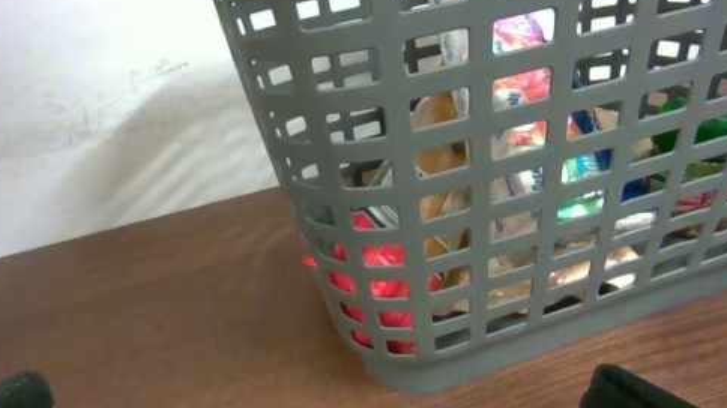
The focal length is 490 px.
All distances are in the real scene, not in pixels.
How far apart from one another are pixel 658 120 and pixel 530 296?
0.355 ft

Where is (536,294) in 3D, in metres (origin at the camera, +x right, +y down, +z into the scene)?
(0.097, 0.051, 0.276)

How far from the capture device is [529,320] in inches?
11.32

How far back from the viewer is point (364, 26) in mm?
173

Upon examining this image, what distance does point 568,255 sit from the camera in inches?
10.46

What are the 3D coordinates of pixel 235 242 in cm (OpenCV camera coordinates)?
(-13.7, 4.1, 51.4)

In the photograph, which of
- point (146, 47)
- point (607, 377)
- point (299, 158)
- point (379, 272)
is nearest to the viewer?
point (607, 377)

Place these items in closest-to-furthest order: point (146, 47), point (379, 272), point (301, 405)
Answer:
point (379, 272) → point (301, 405) → point (146, 47)

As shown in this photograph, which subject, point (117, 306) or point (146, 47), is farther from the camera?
point (146, 47)

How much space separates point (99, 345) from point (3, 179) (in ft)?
0.92

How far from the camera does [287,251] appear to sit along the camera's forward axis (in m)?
0.48

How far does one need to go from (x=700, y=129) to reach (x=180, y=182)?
0.52 meters

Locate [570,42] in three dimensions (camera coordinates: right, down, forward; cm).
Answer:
(8.1, -6.3, 19.8)

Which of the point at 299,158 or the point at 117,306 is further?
the point at 117,306

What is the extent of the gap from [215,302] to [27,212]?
0.31 m

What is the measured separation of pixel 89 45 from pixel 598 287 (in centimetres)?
52.9

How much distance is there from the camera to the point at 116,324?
0.41 metres

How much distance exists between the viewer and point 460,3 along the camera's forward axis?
177 millimetres

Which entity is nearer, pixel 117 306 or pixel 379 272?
pixel 379 272

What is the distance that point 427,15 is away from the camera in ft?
0.58

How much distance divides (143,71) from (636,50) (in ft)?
1.60

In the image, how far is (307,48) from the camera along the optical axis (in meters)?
0.18

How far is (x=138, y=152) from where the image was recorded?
56.7 cm
